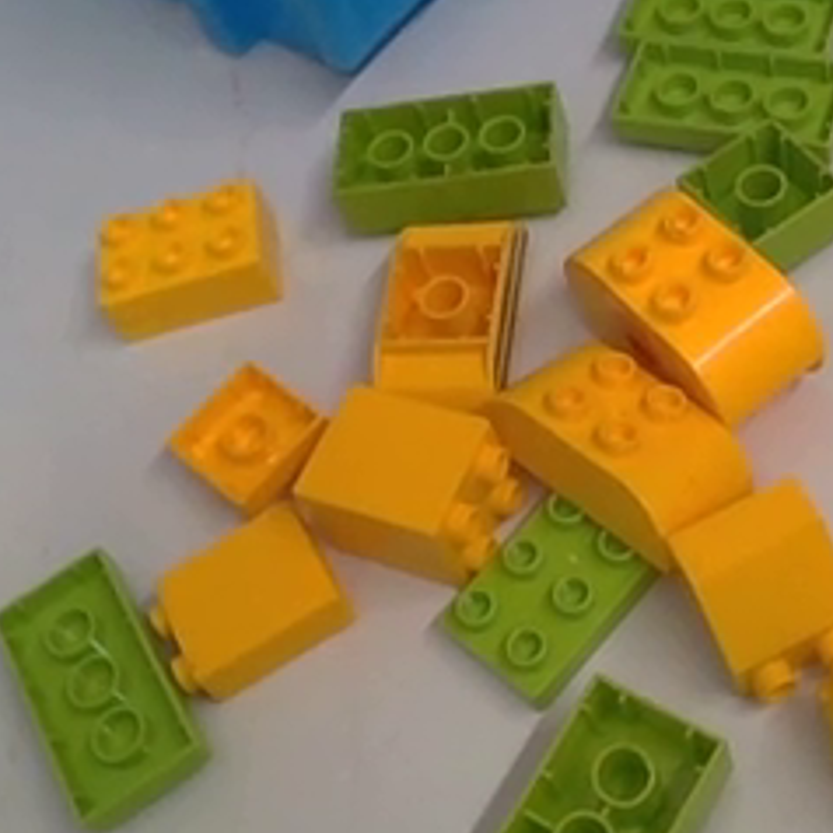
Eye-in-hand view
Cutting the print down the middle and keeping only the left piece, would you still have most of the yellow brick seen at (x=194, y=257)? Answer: Yes.
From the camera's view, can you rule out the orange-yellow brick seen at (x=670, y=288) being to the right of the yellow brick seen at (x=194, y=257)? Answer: No.
